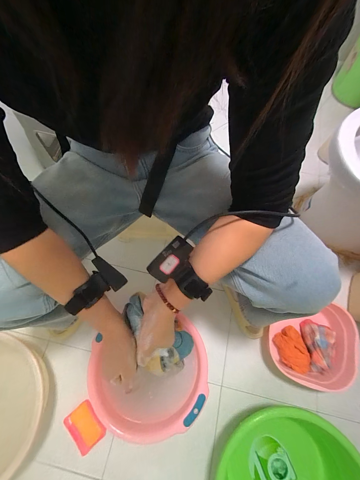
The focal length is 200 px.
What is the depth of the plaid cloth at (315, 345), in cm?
65.0
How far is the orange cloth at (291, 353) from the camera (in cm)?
67.4
